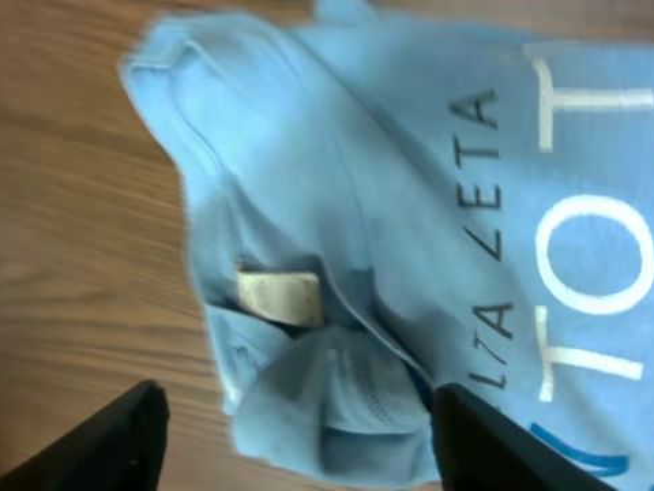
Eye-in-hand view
The white tag at (279, 295) sits 100 mm from the gripper's fingertips.
